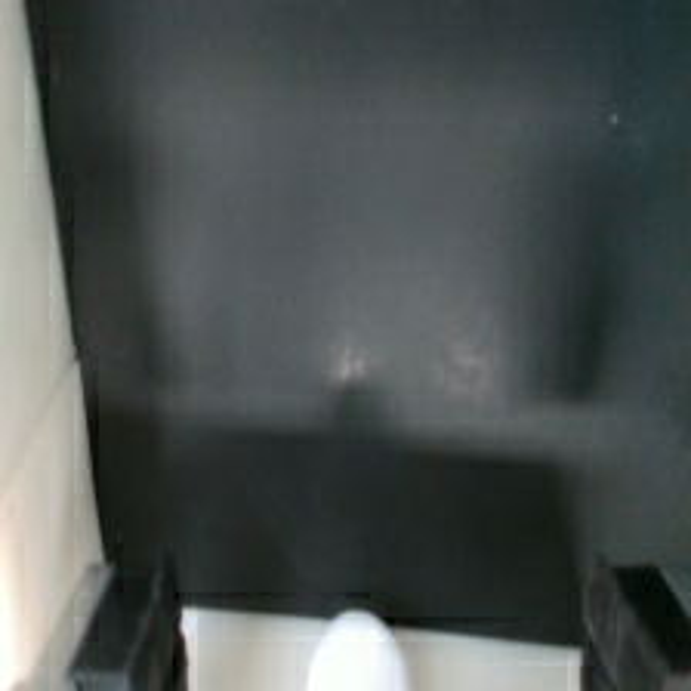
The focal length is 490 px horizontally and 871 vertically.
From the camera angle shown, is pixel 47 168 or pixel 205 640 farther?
pixel 205 640

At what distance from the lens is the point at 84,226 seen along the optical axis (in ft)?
0.277

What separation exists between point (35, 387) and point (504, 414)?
0.083 meters

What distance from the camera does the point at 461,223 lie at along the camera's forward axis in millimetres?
83

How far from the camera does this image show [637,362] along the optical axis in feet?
0.297

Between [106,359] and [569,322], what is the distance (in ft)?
0.281

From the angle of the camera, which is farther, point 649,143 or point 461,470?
point 461,470

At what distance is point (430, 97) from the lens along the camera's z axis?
0.076 meters

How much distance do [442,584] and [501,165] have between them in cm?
5.5

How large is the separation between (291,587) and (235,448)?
0.024 meters

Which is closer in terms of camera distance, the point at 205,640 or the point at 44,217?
the point at 44,217

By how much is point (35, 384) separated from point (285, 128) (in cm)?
4.8

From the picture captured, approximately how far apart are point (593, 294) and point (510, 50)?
0.099 ft

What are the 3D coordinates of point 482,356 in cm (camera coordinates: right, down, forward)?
(2.5, 0.2, 9.1)

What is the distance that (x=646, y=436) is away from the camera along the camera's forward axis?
0.314 feet

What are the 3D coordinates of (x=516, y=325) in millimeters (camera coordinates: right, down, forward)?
(30, -1, 89)

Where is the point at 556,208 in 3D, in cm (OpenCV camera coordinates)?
(3.4, -1.2, 8.2)

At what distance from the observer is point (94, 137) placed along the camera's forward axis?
8.0 cm

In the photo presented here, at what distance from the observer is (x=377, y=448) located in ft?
0.321

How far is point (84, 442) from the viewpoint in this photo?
9.7cm

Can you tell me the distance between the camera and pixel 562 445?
0.097 metres
